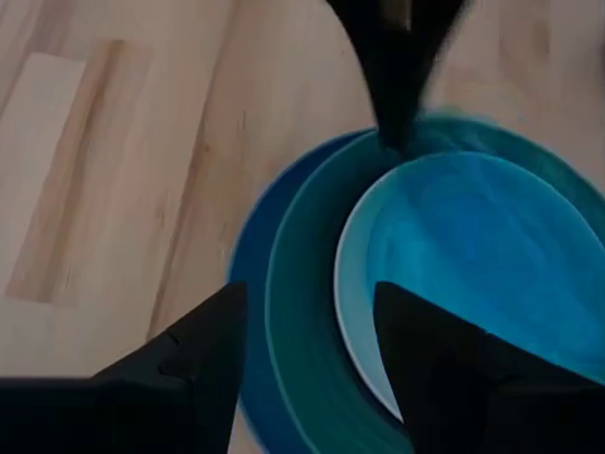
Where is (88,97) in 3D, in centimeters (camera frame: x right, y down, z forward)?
(-15.7, -9.4, 28.9)

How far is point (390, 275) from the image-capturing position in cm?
26.9

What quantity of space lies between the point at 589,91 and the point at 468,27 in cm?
12.0

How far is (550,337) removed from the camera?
0.893 ft

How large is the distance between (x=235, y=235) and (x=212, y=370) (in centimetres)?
21.6

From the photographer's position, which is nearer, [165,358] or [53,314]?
[165,358]

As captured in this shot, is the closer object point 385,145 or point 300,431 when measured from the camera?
point 385,145

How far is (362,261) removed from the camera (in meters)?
0.259

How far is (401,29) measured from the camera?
0.160 meters

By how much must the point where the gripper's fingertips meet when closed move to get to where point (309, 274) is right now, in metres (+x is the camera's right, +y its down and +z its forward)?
(0.000, 0.008, 0.137)

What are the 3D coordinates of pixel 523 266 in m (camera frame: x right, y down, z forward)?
(0.150, 0.027, 0.285)

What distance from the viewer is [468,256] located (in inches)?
11.22

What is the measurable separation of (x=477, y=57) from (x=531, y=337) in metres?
0.234

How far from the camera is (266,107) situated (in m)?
0.312

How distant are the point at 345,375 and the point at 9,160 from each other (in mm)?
264

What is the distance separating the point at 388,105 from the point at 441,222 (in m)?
0.130

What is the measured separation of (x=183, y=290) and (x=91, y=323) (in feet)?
0.198

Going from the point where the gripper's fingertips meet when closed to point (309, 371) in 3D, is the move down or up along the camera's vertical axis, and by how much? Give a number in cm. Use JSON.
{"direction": "down", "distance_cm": 6.2}

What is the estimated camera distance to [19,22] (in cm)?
29.5

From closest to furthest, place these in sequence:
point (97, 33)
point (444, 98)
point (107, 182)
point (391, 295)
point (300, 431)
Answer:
point (391, 295), point (300, 431), point (107, 182), point (97, 33), point (444, 98)

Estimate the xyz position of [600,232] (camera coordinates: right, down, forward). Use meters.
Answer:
(0.198, 0.004, 0.282)

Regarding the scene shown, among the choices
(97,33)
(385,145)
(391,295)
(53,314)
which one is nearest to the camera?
(391,295)

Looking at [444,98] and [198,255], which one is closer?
[198,255]

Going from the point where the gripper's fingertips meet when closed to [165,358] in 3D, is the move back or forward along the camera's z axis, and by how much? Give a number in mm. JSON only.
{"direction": "back", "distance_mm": 47}

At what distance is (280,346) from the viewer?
0.227 meters

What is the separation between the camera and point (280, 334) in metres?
0.229

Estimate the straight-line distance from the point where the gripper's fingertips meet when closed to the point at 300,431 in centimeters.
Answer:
14.5
